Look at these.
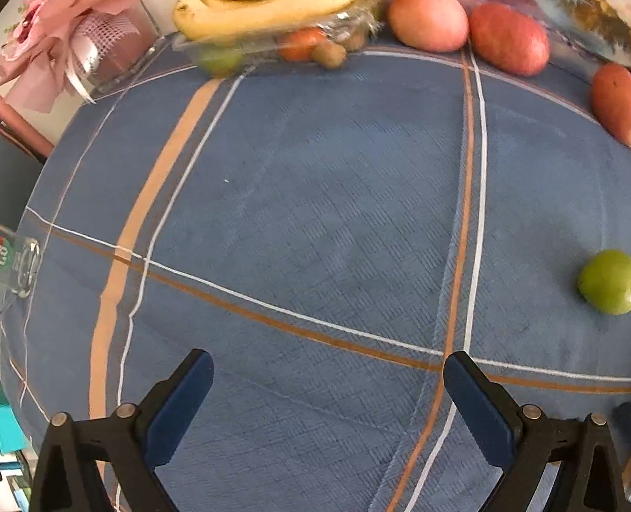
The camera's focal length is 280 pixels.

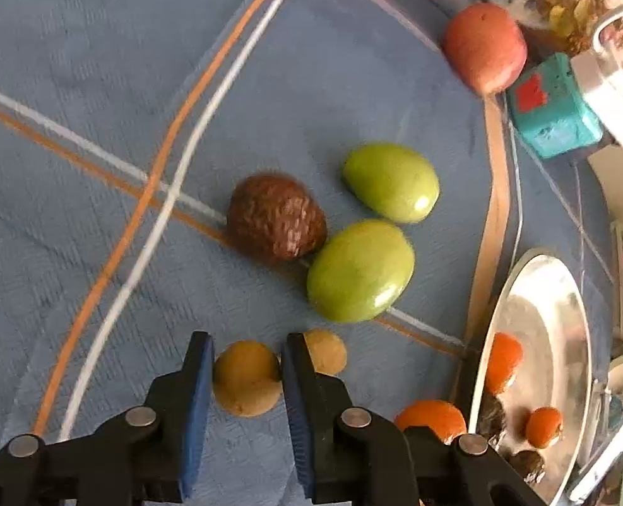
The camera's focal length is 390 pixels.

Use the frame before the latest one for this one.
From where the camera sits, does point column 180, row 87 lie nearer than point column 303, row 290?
Nope
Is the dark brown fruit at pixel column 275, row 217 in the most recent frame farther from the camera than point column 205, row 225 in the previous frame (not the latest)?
Nope
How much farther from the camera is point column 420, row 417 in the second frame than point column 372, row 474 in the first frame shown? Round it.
4 centimeters
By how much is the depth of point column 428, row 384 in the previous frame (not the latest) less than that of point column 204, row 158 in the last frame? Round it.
4 centimeters
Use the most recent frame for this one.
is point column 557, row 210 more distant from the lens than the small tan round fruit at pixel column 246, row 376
Yep
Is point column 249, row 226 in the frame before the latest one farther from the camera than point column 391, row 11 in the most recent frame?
Nope
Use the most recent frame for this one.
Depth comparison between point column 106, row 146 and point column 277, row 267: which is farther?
Point column 277, row 267
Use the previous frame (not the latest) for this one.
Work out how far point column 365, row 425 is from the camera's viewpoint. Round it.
11 centimeters
